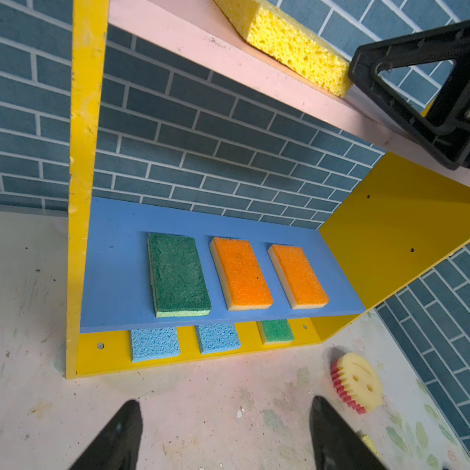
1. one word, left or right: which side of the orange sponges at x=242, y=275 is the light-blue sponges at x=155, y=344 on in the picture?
left
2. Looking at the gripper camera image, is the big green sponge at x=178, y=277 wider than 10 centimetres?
nope
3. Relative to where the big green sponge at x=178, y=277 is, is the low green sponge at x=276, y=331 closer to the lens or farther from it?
farther
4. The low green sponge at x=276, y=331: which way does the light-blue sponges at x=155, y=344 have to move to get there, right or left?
right
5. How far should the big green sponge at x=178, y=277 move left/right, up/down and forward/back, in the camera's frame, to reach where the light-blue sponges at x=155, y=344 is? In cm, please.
left: 5.0 / down: 10.6 / forward: 7.8
